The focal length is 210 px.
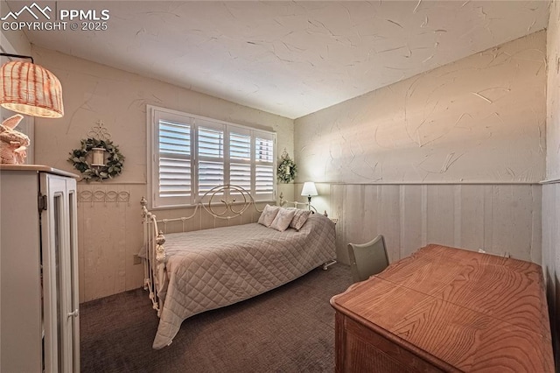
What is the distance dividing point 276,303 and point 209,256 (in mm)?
870

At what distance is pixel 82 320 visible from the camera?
1.90 meters

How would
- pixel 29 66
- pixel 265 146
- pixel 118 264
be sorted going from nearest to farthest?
1. pixel 29 66
2. pixel 118 264
3. pixel 265 146

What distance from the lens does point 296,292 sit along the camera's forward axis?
2.42m

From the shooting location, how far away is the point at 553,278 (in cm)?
122

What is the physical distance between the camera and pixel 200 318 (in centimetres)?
197

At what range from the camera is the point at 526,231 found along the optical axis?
6.27 feet

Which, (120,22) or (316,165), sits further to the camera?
(316,165)

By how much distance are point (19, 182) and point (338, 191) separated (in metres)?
3.26

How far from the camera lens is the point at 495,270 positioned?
48.1 inches

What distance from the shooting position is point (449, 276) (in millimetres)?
1157

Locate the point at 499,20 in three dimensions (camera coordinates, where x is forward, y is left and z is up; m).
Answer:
(1.71, -1.78, 1.34)

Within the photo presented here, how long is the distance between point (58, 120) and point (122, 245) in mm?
1429

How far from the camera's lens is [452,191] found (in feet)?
7.58

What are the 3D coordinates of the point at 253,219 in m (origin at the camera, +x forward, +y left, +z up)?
(3.58, 0.45, -0.56)

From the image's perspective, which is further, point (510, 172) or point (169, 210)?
point (169, 210)

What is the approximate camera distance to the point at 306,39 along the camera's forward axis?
6.31 feet

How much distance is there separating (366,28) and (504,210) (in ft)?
6.95

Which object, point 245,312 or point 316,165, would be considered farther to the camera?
point 316,165

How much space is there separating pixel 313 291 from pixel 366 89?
2.73 metres

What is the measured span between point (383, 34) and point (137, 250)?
3.40 m

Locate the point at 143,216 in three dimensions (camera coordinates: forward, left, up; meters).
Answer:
(2.52, 1.63, -0.36)

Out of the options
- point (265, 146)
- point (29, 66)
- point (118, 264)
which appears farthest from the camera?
point (265, 146)
